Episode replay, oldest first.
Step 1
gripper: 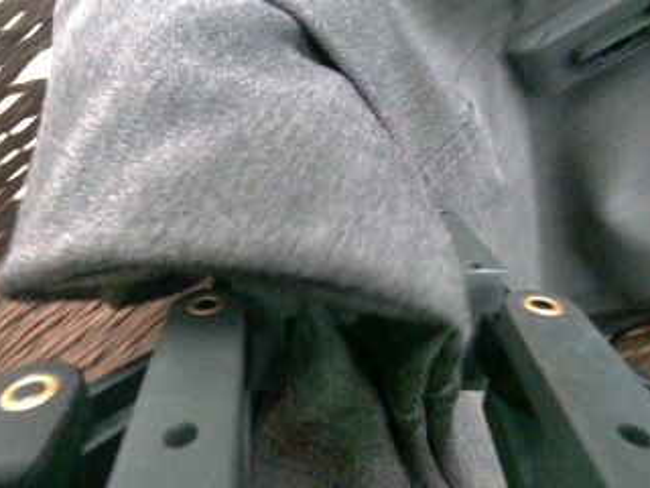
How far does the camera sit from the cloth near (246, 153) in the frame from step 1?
approximately 63 millimetres
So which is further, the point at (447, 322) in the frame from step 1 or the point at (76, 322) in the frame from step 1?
the point at (76, 322) in the frame from step 1
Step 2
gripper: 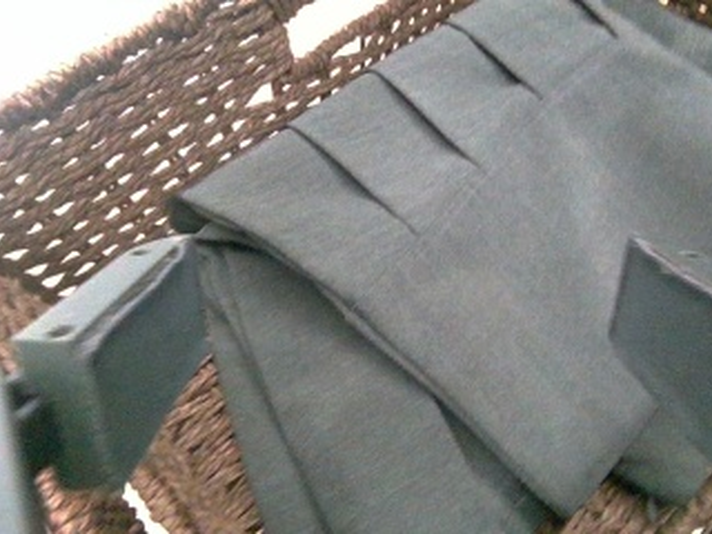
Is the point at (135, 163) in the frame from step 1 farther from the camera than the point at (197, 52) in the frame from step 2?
no
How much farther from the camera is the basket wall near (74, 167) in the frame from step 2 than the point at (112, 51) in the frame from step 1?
115 millimetres
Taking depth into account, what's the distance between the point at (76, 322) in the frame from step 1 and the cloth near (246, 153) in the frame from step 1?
approximately 158 millimetres
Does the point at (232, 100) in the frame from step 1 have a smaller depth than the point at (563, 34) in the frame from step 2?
yes
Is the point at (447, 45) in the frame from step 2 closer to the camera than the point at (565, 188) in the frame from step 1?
no
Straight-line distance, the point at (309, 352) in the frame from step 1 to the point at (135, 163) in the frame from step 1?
approximately 46 millimetres
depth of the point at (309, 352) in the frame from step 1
approximately 85 millimetres
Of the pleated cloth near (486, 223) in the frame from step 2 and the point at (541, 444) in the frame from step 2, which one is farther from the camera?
the pleated cloth near (486, 223) in the frame from step 2
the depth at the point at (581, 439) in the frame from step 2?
approximately 176 millimetres
